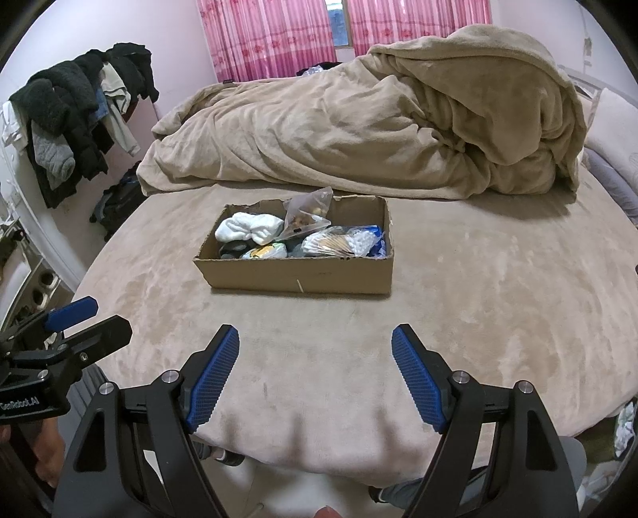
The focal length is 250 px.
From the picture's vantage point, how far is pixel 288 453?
0.198 metres

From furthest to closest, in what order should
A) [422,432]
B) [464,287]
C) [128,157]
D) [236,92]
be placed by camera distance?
[128,157]
[236,92]
[464,287]
[422,432]

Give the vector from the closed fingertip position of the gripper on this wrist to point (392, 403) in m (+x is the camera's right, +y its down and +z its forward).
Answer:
(0.079, 0.110, 0.085)

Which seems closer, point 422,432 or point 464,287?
point 422,432

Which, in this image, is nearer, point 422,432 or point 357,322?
point 422,432

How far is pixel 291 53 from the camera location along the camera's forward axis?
1.874 metres

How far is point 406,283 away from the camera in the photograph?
30.8 centimetres

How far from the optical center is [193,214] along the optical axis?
19.89 inches

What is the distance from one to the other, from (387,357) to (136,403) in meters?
0.242

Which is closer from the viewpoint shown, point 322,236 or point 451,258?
point 322,236

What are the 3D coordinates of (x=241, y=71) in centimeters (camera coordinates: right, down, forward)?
(-83.2, -212.6, 205.4)

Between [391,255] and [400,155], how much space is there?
0.241m

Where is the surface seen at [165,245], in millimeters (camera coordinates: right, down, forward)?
(-311, -33, 441)

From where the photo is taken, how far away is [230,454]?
1.672 ft

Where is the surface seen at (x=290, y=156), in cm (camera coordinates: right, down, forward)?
(-5.1, -21.3, 46.7)

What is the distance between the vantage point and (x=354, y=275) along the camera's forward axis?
27.2 cm

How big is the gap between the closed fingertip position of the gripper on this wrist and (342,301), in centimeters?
17.5

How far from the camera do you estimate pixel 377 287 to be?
11.19 inches

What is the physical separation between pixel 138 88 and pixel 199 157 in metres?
1.337

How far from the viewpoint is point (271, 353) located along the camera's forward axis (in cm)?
27.0

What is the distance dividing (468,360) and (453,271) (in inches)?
5.21

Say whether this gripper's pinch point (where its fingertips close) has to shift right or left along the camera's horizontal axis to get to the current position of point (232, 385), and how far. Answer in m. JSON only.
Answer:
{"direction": "left", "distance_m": 0.098}

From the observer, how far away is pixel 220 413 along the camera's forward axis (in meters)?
0.229

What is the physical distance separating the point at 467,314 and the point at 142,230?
69.1cm

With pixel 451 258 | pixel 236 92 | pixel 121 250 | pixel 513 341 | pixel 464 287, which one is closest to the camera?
pixel 513 341

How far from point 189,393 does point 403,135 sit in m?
0.450

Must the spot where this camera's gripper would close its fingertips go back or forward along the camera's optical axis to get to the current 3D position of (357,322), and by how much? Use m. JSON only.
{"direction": "forward", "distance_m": 0.150}
